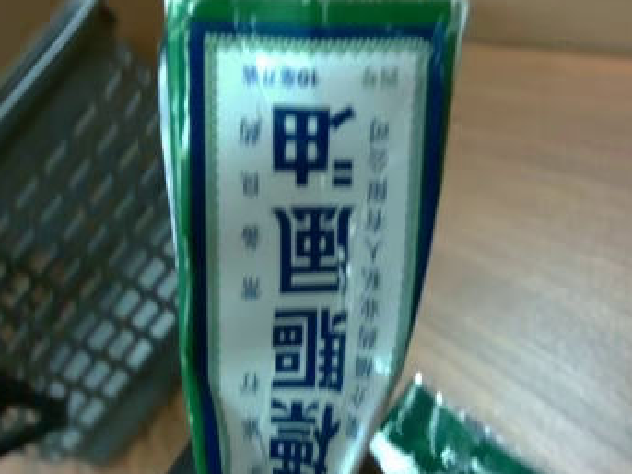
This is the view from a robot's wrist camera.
How far from the camera would you say the spot at pixel (472, 463) is, in mm?
Around 333 mm
What's the length of the vector from the spot at pixel (472, 463) to the spot at pixel (275, 323), in mm?
Around 307 mm
What is the depth value of the spot at pixel (168, 286), in mm?
Around 544 mm
